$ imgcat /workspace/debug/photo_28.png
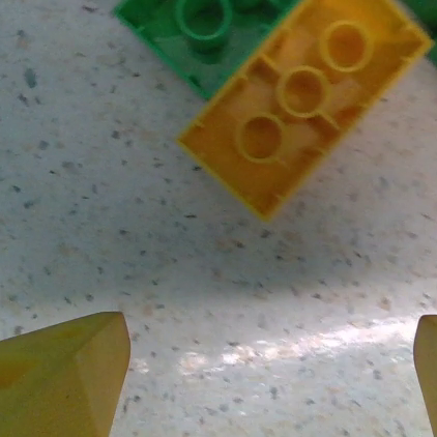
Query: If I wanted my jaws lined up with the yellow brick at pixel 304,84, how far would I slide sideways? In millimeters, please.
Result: right 8 millimetres
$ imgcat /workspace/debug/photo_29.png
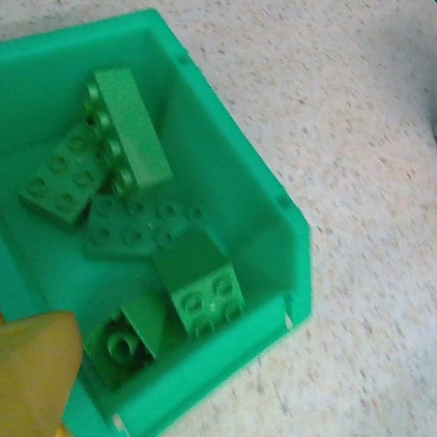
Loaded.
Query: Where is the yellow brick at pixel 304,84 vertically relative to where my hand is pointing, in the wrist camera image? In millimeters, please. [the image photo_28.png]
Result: up 49 millimetres
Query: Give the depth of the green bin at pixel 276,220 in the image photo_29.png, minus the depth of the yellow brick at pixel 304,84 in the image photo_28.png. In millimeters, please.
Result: 85 millimetres
